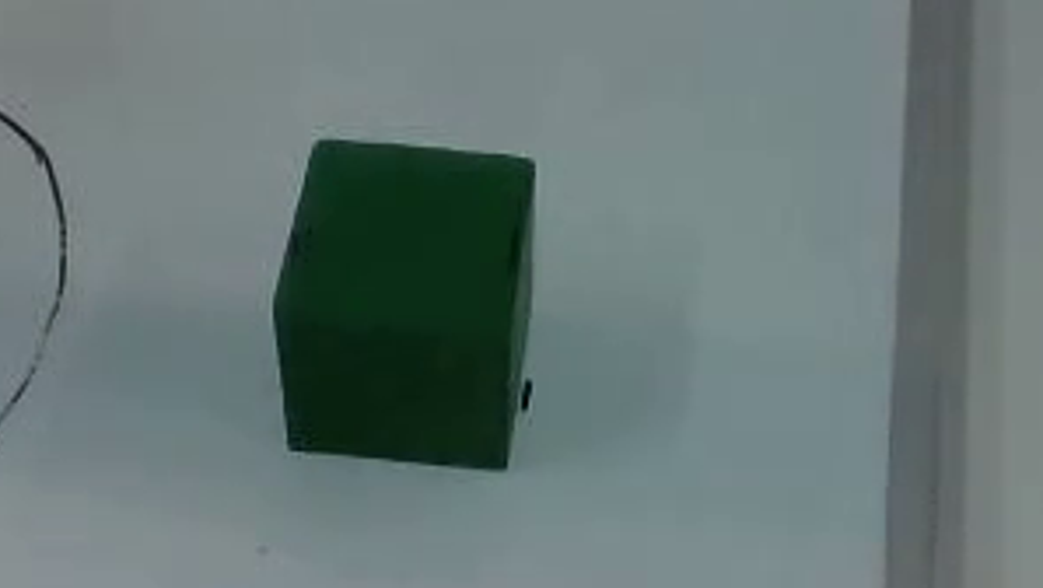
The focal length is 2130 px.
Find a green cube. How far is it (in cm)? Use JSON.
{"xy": [400, 309], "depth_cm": 43.0}
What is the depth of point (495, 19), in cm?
56.3
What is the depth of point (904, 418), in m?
0.478
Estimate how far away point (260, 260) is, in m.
0.506
